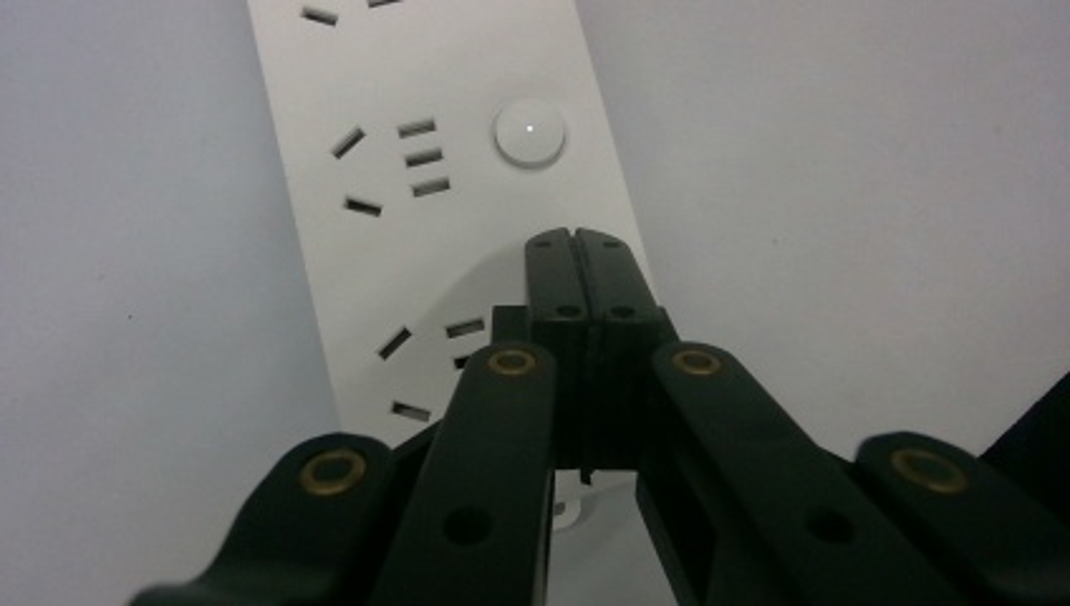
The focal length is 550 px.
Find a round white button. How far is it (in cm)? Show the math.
Location: (531, 132)
Edges: (505, 107), (555, 157)
Span in pixels = √((555 - 505)² + (157 - 107)²) = 71 px
Actual span ≈ 1.5 cm
Depth = focal length × actual span / span in pixels = 550 × 1.5 / 71 = 11.6 cm
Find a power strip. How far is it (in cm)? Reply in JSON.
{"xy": [430, 190], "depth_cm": 11.7}
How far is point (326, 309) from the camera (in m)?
0.114
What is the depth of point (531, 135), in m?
0.116
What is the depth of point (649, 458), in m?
0.078
